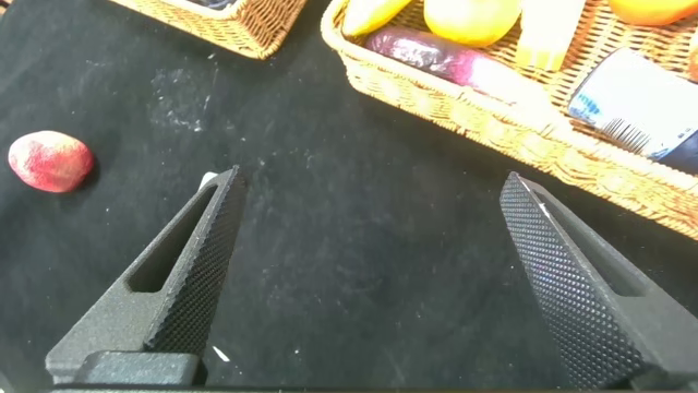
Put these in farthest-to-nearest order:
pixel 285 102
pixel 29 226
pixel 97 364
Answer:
pixel 29 226 > pixel 285 102 > pixel 97 364

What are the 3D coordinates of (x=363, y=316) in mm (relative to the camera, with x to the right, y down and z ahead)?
(13, 92, 281)

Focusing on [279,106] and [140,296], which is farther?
[279,106]

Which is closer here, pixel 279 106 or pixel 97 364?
pixel 97 364

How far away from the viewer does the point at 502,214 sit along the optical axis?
265mm

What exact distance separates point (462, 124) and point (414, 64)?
2.33 inches

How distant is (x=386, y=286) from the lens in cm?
28.1

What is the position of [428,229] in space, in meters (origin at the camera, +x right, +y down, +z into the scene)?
(0.064, 0.024, 0.281)

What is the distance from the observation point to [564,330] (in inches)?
3.31

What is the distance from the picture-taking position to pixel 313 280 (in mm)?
303

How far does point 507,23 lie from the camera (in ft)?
0.907

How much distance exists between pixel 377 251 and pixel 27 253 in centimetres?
44.0

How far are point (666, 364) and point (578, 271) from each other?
23 millimetres

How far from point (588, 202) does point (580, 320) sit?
209 millimetres

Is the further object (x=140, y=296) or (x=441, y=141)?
(x=441, y=141)

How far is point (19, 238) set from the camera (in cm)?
44.3

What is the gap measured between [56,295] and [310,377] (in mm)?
323

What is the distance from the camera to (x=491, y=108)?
22.0 cm

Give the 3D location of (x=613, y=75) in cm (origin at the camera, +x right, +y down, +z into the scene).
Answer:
(16.2, -7.5, 21.3)

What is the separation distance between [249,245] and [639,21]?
349 mm

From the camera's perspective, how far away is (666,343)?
2.49 inches

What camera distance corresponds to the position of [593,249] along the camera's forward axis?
3.38 inches

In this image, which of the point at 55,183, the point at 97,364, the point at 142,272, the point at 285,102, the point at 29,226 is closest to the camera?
the point at 97,364
